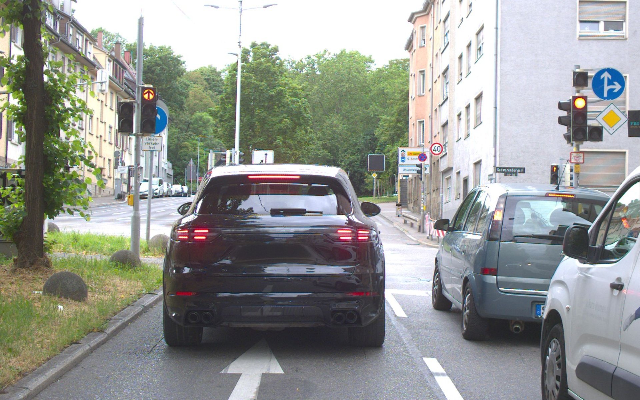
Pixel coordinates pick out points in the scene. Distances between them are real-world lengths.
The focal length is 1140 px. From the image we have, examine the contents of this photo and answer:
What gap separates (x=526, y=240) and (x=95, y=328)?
4.16 meters

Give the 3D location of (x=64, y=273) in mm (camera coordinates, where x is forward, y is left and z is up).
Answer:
(14743, 3268, -998)

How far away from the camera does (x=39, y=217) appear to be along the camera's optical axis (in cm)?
1462

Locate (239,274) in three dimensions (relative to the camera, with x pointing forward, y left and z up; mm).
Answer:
(9452, 647, -646)

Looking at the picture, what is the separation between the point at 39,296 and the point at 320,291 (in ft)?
14.4

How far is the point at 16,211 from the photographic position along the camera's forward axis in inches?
671

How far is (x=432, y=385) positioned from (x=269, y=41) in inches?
2364

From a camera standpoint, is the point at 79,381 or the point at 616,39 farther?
the point at 616,39

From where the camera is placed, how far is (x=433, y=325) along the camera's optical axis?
12684 mm

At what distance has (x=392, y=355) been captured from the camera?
10.1 metres

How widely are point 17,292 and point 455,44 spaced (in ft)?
157

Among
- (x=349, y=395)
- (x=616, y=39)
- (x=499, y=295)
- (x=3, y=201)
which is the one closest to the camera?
(x=349, y=395)

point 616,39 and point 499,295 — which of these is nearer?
point 499,295

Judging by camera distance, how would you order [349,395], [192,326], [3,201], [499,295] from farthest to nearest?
[3,201]
[499,295]
[192,326]
[349,395]

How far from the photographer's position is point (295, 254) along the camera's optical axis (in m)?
9.50

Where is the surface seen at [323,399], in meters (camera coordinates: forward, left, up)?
(8.11, -0.04, -1.44)

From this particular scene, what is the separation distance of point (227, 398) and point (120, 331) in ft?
10.0

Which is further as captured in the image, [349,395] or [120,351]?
[120,351]

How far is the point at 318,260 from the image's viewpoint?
9.52 metres

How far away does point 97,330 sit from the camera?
10.7 meters

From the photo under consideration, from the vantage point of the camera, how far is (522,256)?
10.8m

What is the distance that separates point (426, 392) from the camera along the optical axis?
843 cm

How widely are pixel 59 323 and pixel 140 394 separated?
261 centimetres
